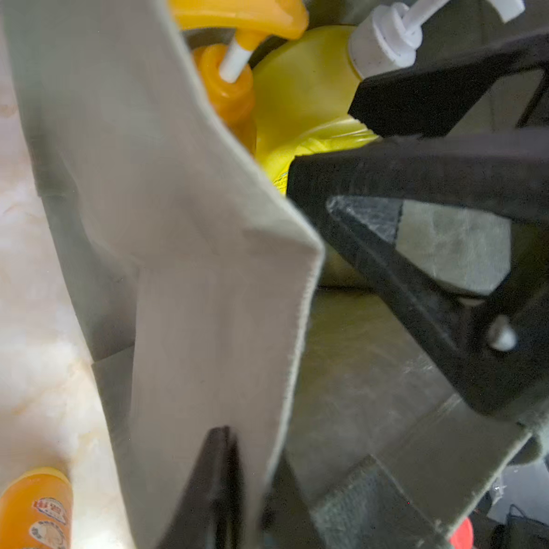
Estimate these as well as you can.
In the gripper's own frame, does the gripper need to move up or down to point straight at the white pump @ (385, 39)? up
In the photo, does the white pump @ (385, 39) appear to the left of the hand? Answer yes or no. No
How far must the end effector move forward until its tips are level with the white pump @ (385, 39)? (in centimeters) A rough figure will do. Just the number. 14
